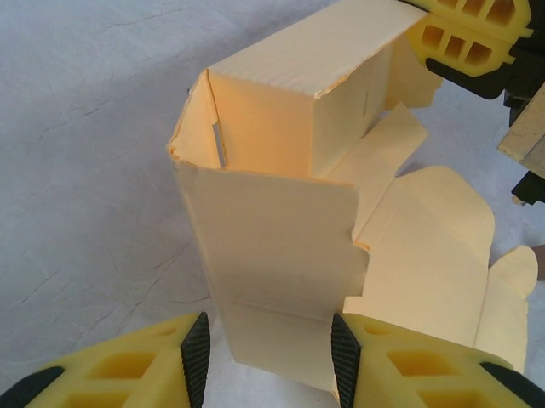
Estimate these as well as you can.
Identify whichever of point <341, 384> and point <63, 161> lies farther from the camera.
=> point <63, 161>
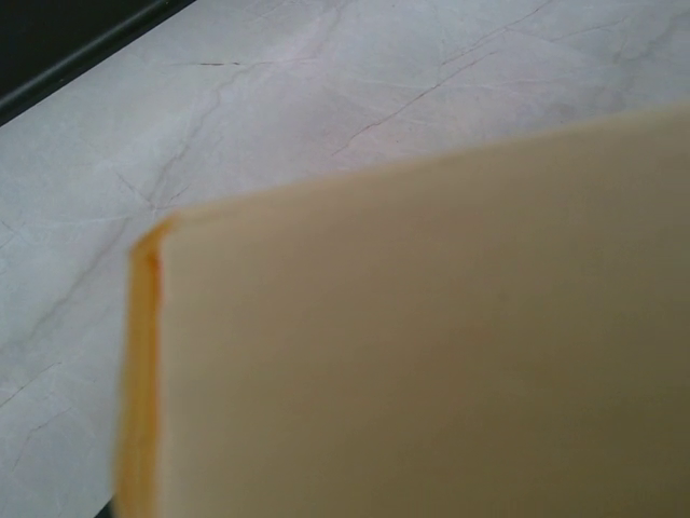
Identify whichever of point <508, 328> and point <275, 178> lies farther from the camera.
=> point <275, 178>
